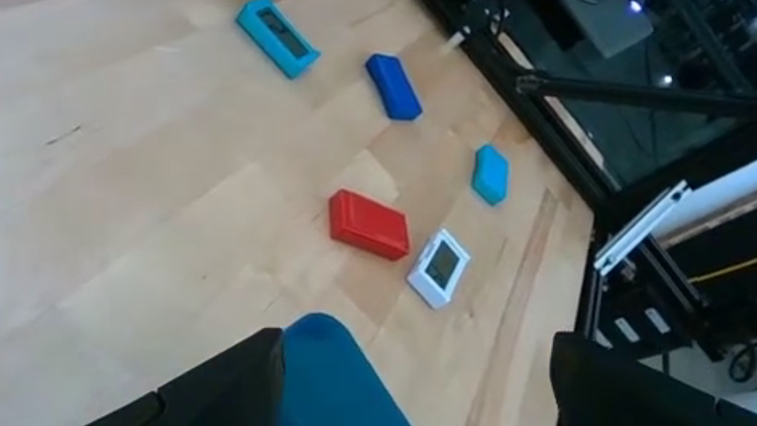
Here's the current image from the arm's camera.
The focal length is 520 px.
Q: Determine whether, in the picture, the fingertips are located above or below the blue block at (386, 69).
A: The fingertips appear below the blue block at (386, 69) in the picture.
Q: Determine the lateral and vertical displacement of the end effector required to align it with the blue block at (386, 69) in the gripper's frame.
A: You'd move 0.2 inches right and 2.3 inches up.
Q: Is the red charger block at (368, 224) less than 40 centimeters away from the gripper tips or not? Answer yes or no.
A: yes
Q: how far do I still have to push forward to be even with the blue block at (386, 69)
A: Around 16.4 inches to go.
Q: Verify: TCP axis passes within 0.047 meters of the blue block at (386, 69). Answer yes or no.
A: no
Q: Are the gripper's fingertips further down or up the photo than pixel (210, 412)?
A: In the photo, the gripper's fingertips appear further up.
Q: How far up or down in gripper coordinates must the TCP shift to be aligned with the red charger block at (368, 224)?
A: It's 1.8 inches down.
